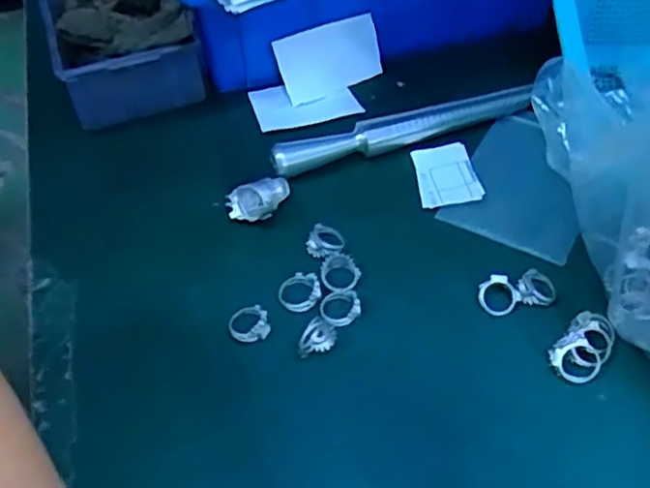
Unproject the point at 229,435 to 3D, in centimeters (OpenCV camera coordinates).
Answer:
(-4.7, 9.3, 32.9)

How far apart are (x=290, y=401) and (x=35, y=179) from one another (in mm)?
238

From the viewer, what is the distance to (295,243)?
39.3 cm

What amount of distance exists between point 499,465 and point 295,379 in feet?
0.35

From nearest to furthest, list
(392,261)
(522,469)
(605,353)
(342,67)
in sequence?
(522,469) → (605,353) → (392,261) → (342,67)

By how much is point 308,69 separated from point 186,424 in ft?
0.86

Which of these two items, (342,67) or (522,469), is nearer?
(522,469)

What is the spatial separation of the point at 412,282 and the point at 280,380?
0.309 ft

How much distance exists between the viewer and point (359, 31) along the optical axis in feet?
1.54

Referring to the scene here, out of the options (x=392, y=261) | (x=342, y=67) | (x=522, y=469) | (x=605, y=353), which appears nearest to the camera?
(x=522, y=469)

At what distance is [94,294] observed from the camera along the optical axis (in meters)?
0.39

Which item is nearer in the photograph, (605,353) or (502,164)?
(605,353)

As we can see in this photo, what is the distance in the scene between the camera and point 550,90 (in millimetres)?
293

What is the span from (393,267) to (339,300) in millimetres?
40

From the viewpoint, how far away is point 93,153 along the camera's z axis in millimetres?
460

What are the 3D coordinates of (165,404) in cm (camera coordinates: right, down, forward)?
(-8.0, 8.1, 33.9)

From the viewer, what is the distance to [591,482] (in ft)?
1.02

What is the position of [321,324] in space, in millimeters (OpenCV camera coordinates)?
(-2, 43, 357)

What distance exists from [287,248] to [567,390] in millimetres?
169

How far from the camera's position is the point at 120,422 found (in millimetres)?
334

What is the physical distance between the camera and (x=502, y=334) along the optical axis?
35.9 centimetres

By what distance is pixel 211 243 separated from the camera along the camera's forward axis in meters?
0.41
